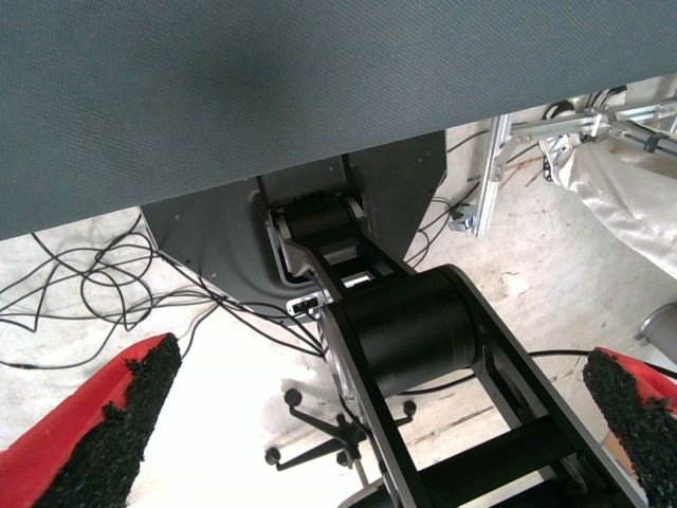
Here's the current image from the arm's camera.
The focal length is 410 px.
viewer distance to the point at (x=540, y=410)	14.8 inches
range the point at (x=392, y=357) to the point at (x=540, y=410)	5.8 inches
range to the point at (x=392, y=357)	17.4 inches
